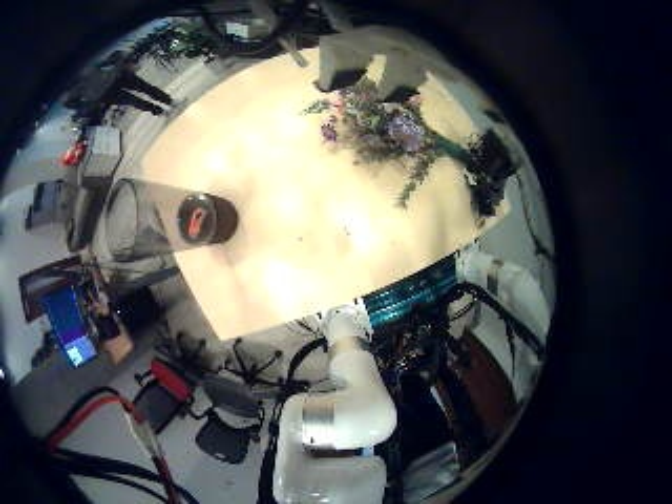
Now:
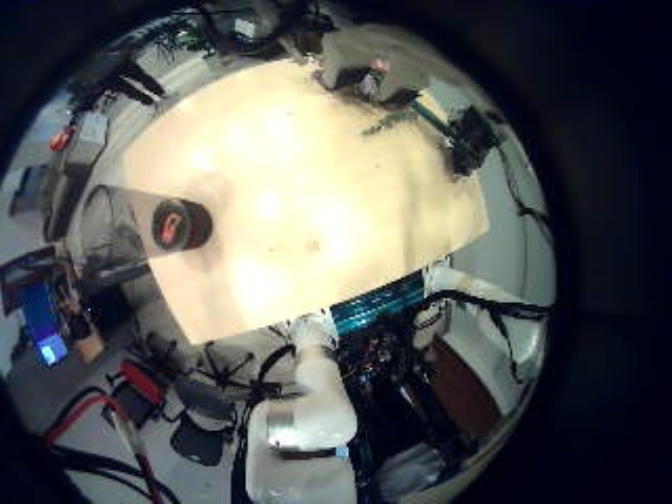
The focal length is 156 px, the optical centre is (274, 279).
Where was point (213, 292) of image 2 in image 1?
[241, 287]
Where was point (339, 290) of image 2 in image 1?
[372, 277]
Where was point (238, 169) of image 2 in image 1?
[258, 162]
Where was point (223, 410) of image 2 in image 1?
[251, 408]
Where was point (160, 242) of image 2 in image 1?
[187, 237]
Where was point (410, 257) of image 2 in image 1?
[441, 242]
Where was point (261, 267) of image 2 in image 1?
[289, 259]
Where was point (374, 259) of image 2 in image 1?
[406, 244]
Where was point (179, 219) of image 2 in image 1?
[205, 213]
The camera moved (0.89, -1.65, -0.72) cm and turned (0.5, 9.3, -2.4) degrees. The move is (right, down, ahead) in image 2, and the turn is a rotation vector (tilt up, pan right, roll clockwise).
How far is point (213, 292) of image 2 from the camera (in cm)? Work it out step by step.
Same point in image 1: (241, 287)
Lens distortion: small
With the camera's turn undone = (241, 287) rotated by (-0.5, -9.3, 2.4) degrees = (213, 287)
Disparity in y = 287 - 292 = -5 px, too small to triangulate
Estimated depth ~ 41.0 cm
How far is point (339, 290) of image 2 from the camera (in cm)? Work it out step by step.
Same point in image 1: (372, 277)
Lens distortion: too large to triangulate
Estimated depth ~ 37.1 cm
